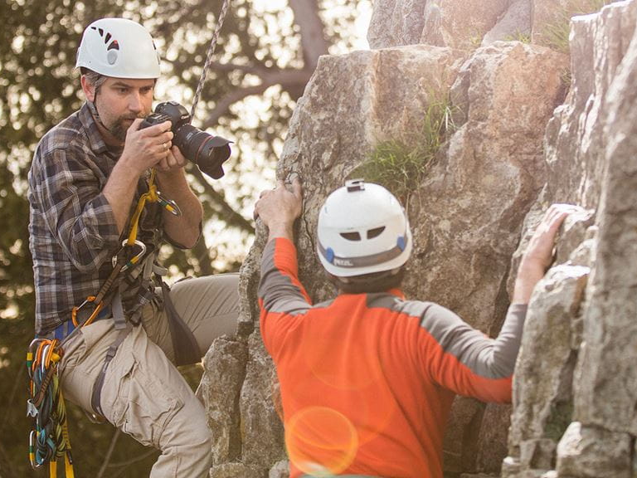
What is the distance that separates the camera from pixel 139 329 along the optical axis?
17.0 feet

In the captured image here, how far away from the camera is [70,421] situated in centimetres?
1253

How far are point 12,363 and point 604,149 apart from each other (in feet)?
32.1

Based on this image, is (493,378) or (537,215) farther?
(537,215)

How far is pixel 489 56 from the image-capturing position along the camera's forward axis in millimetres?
4778

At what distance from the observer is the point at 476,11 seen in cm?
584

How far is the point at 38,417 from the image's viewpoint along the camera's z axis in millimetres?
5164

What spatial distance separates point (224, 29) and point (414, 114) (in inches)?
285

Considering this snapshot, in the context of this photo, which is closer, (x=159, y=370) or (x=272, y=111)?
(x=159, y=370)

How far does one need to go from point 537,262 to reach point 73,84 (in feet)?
28.4

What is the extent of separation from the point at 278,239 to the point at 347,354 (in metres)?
1.06

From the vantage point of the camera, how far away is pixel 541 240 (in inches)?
154

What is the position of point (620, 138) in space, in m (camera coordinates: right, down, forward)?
(0.98, -0.33, 3.27)

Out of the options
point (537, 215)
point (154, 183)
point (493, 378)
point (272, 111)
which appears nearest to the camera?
point (493, 378)

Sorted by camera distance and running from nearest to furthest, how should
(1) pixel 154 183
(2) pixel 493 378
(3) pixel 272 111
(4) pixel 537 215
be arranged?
1. (2) pixel 493 378
2. (4) pixel 537 215
3. (1) pixel 154 183
4. (3) pixel 272 111

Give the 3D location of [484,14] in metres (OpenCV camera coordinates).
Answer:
(0.96, -1.30, 5.86)

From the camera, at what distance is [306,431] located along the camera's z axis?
3878 millimetres

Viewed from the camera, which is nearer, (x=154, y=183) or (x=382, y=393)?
(x=382, y=393)

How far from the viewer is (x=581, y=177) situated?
4004mm

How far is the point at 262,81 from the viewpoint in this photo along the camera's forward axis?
11.9m

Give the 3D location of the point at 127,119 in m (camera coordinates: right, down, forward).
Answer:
(-0.96, -0.60, 5.15)

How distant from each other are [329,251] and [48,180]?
1.67 m

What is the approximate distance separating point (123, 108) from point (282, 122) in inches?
270
